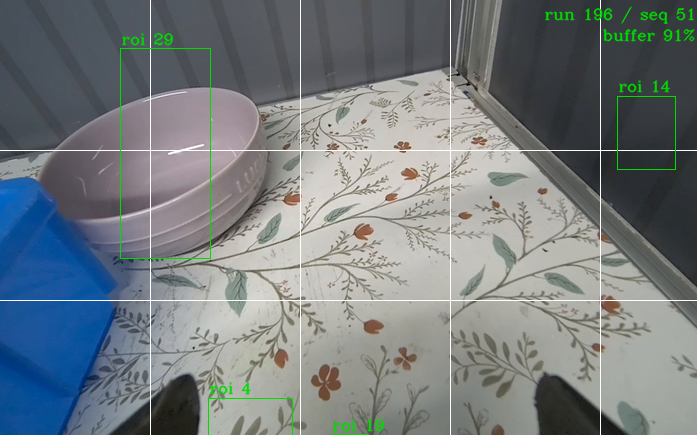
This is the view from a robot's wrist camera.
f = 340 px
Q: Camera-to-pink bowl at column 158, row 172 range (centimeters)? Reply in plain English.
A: The camera is 35 centimeters from the pink bowl at column 158, row 172.
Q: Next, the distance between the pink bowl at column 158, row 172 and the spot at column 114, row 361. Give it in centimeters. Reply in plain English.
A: Roughly 18 centimeters in a straight line.
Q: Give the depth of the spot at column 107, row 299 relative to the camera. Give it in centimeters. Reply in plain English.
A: It's about 24 centimeters away.
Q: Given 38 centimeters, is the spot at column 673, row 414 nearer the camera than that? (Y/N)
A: Y
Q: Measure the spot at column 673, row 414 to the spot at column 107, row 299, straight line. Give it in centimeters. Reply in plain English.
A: The distance is about 33 centimeters.
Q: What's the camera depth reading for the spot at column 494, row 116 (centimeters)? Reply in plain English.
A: Close to 36 centimeters.
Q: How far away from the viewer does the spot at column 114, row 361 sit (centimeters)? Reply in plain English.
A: That's 22 centimeters.
